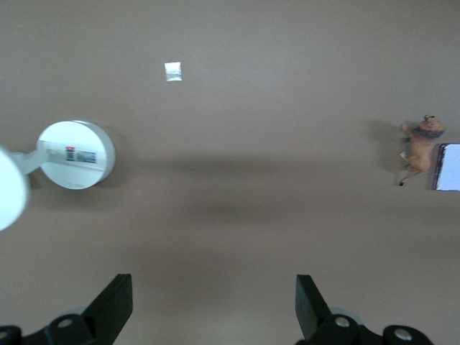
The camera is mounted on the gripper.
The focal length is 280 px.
**Question:** To push the white round-based stand located at x=74, y=154 off the nearer of the photo's left and right edges, which side of it do I poke, right or left?
**Answer:** right

**Question:** If the lion statue located at x=424, y=136 were shoved to the left across the picture, would it head toward the edge or the middle?
**Answer:** the middle

**Question:** What sign is the white round-based stand located at x=74, y=154's horizontal offset from centre if leftward counts as positive, negative or positive?
**Answer:** positive

